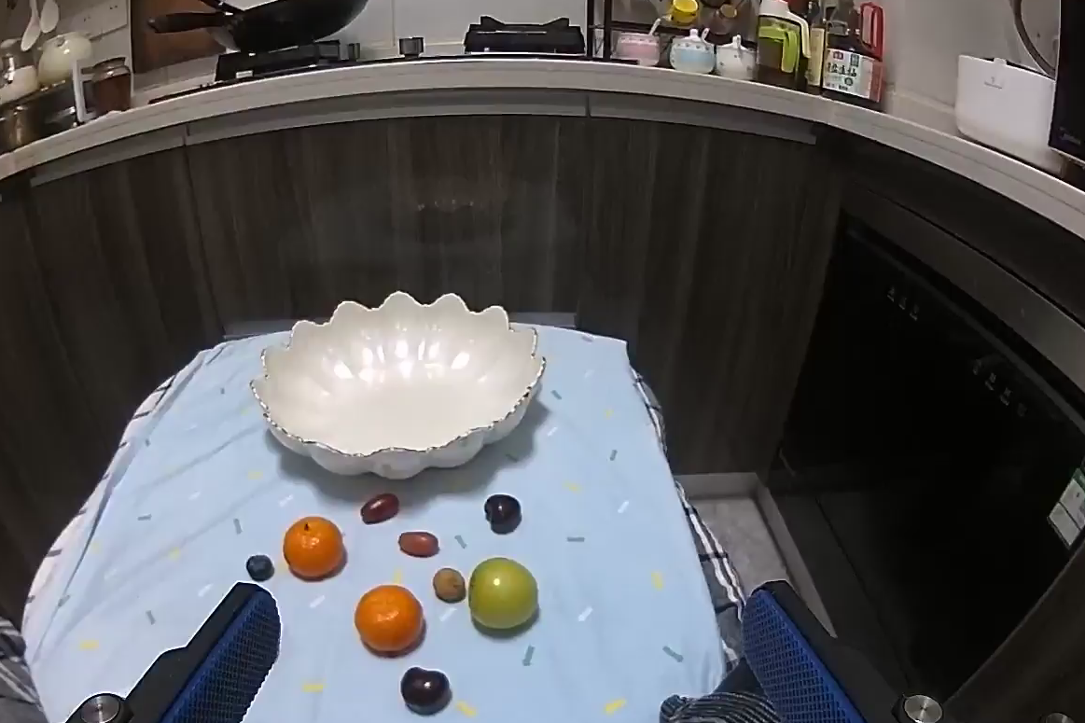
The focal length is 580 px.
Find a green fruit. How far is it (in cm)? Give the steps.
Pixel: (504, 592)
Edge pixels: (503, 557), (503, 630)
Span in the image = 630 - 557 = 73 px
True span ≈ 4.9 cm
Distance from the camera = focal length * true span / span in the image = 580 * 4.9 / 73 = 38.9 cm
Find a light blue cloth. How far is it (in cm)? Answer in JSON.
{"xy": [550, 718], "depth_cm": 32.2}
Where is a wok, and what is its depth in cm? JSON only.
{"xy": [307, 16], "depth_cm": 77.0}
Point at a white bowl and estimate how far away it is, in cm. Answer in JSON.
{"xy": [396, 390], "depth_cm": 61.9}
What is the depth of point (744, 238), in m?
0.819
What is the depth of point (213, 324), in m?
0.875
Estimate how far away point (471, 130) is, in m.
0.719
